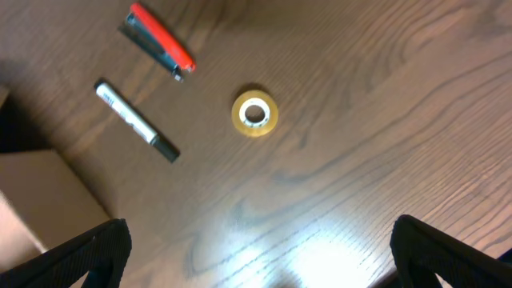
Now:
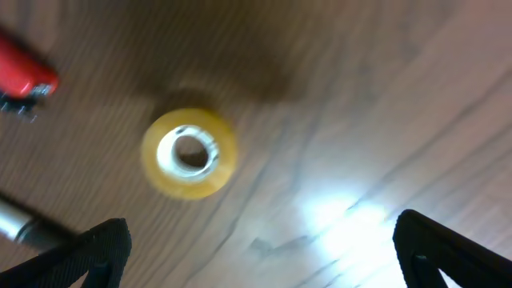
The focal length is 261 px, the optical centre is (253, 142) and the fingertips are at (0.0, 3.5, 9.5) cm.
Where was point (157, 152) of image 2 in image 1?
[239, 110]
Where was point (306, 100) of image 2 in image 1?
[315, 101]
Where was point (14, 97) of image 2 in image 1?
[178, 68]
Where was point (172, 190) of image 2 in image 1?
[242, 129]
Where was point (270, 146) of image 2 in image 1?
[294, 120]
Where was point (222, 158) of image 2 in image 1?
[269, 120]
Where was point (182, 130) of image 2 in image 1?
[253, 101]
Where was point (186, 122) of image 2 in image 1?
[258, 97]
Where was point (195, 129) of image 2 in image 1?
[260, 102]
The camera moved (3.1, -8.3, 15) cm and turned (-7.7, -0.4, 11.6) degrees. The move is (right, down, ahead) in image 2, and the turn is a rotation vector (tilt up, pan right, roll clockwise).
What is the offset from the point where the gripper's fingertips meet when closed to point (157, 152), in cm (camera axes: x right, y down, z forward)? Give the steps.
In image 1: (239, 110)
Lens distortion: small
Corrected for the turn = (239, 110) rotated by (7.7, 0.4, -11.6) degrees = (231, 77)
Parallax in y = 77 - 152 = -75 px
Pixels from centre = 77 - 142 = -65 px
Depth = (focal length * move down - pixels from centre * move ahead) / parallax = (261 * (-8.3) - (-65) * 15) / (-75) = (-2166.3 - (-975)) / (-75) = -1191.3 / (-75) = 15.9 cm
Right of the camera = (x - centre x) * depth / focal length = (157 - 253) * 15.9 / 261 = -5.8 cm
Down from the camera = (y - centre y) * depth / focal length = (152 - 142) * 15.9 / 261 = 0.6 cm
Offset = (right, down, depth) - fingertips = (-5.8, 0.6, 15.9) - (0.0, 3.5, 9.5) = (-5.8, -2.9, 6.4) cm
Would the fingertips close on that exact spot? no
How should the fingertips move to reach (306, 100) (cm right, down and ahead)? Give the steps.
In image 1: (315, 101)
Lens distortion: small
Corrected for the turn = (315, 101) rotated by (7.7, 0.4, -11.6) degrees = (306, 52)
Parallax in y = 52 - 100 = -48 px
Pixels from centre = 52 - 142 = -90 px
Depth = (focal length * move down - pixels from centre * move ahead) / parallax = (261 * (-8.3) - (-90) * 15) / (-48) = (-2166.3 - (-1350)) / (-48) = -816.3 / (-48) = 17.0 cm
Right of the camera = (x - centre x) * depth / focal length = (306 - 253) * 17.0 / 261 = 3.5 cm
Down from the camera = (y - centre y) * depth / focal length = (100 - 142) * 17.0 / 261 = -2.7 cm
Offset = (right, down, depth) - fingertips = (3.5, -2.7, 17.0) - (0.0, 3.5, 9.5) = (3.5, -6.2, 7.5) cm
Would the fingertips close on that exact spot? no
